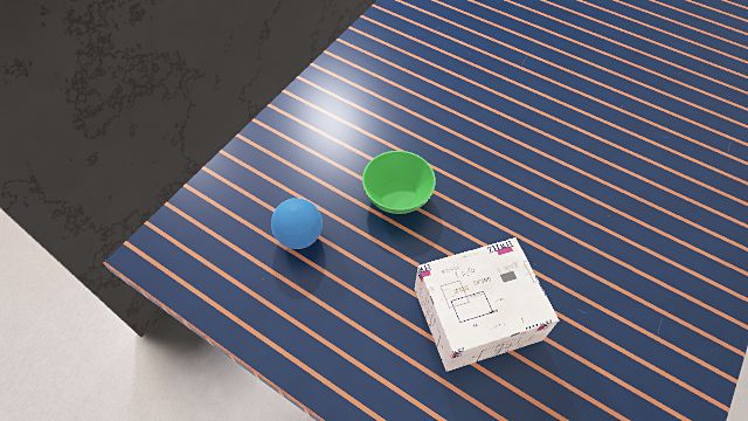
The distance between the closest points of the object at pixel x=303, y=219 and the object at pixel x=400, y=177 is 7 centimetres.
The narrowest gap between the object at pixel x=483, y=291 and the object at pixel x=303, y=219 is 14 centimetres.
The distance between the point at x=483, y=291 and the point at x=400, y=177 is 23 centimetres.
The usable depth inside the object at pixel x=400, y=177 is 4 centimetres.
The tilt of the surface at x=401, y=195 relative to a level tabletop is 0 degrees.
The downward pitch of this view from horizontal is 57 degrees.
